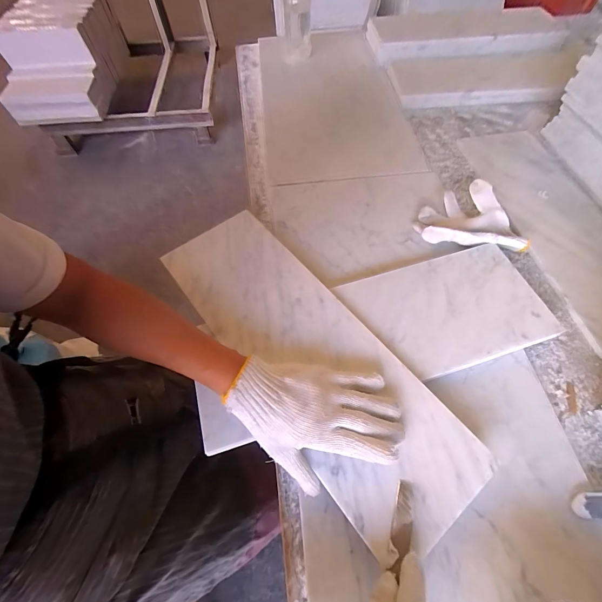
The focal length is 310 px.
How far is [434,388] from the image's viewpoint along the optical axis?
0.362m

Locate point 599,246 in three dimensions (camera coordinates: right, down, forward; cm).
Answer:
(46.0, -8.4, 47.6)

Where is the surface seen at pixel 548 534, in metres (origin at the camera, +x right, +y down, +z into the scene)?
(0.245, 0.230, 0.305)

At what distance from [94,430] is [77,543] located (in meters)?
0.099

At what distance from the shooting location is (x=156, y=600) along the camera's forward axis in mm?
365

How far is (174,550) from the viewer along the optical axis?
0.385 meters

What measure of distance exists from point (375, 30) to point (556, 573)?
3.504 ft

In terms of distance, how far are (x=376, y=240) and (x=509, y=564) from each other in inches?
16.05

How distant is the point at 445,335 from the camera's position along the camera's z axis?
384 millimetres

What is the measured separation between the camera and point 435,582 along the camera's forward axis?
28.6 cm

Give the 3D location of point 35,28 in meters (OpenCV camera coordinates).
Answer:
(-1.526, -1.566, 1.770)

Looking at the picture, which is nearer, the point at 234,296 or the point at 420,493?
the point at 420,493

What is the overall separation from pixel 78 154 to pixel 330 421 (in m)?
2.430

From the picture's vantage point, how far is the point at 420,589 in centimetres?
24.3

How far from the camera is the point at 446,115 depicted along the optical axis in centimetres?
65.2

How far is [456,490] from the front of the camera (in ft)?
0.976

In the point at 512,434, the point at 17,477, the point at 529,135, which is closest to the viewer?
the point at 17,477

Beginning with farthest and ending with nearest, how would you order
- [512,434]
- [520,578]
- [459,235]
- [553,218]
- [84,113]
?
[84,113], [553,218], [459,235], [512,434], [520,578]

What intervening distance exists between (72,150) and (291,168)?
208.1cm

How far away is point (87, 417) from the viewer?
1.112 feet

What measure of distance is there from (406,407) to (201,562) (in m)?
0.349

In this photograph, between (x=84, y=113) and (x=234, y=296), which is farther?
(x=84, y=113)

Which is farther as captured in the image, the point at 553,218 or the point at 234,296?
the point at 553,218
